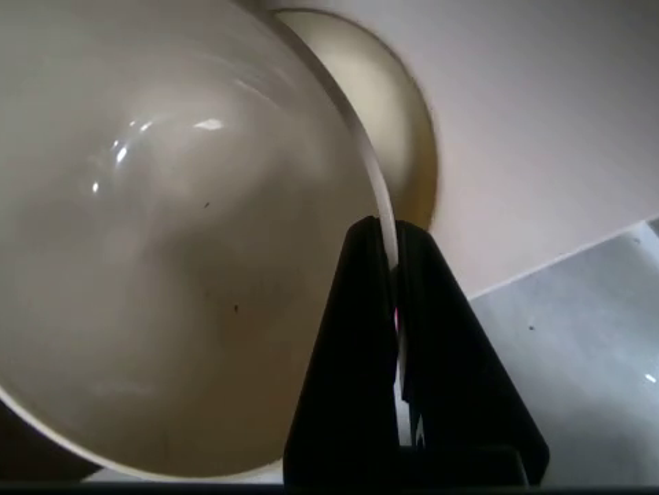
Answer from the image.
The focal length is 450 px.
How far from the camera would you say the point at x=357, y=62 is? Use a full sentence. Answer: From the viewpoint of this photo, the point at x=357, y=62 is 22.1 centimeters away.
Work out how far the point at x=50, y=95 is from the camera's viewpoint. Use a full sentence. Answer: The range from the camera to the point at x=50, y=95 is 17.0 centimeters.
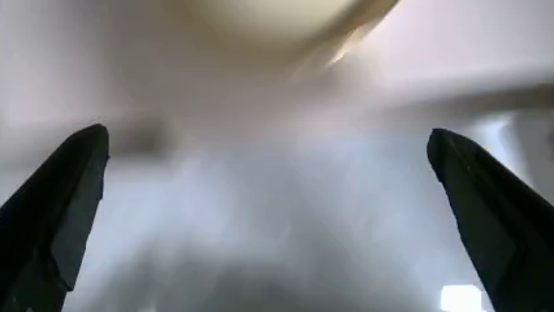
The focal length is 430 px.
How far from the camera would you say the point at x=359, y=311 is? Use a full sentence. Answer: From the viewpoint of this photo, the point at x=359, y=311 is 62.8 centimeters away.
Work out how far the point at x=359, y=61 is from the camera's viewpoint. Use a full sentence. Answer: The range from the camera to the point at x=359, y=61 is 22.6 centimeters.
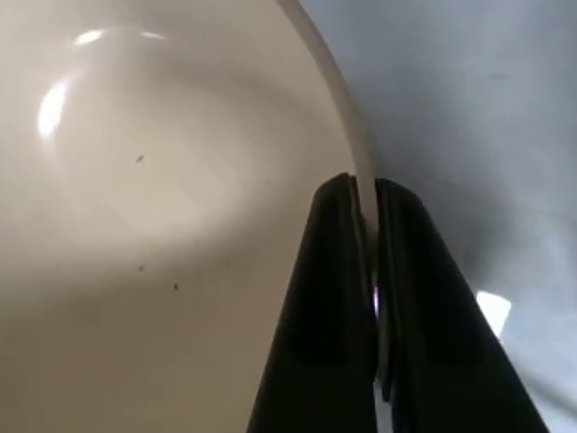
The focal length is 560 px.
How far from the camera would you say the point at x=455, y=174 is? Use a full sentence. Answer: From the viewpoint of this photo, the point at x=455, y=174 is 63.6 centimeters away.
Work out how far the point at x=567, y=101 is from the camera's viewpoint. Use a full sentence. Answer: The range from the camera to the point at x=567, y=101 is 59.2 centimeters.
